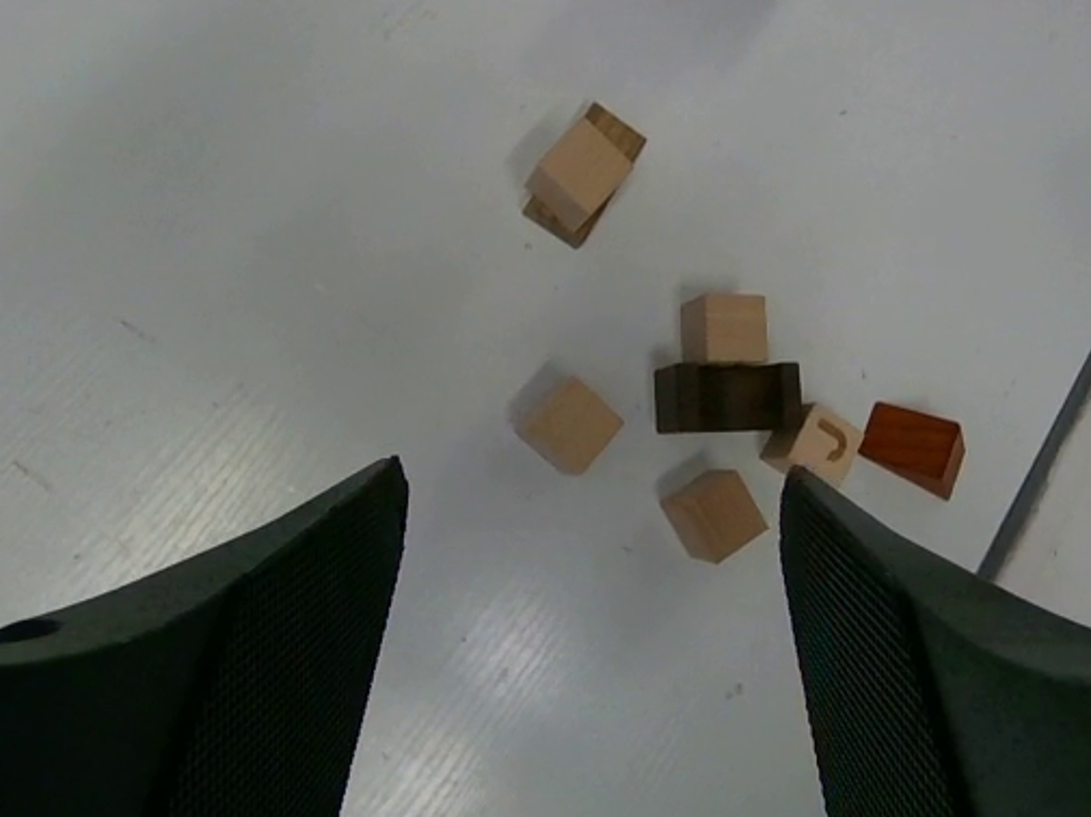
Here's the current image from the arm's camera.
[request] When the reddish-brown block at [919, 448] is moved to the light brown block at [714, 515], does it go right or left in the photo?
[reply] Left.
[request] On the image's horizontal axis, does the reddish-brown block at [919, 448] fall left or right of the light tan cube at [584, 169]?
[reply] Right.
[request] From this view, does the light tan cube at [584, 169] appear narrower than 20 millimeters? True or false?
[reply] False.
[request] Is the light brown block at [714, 515] less wide than 70 millimeters? True or false?
[reply] True.
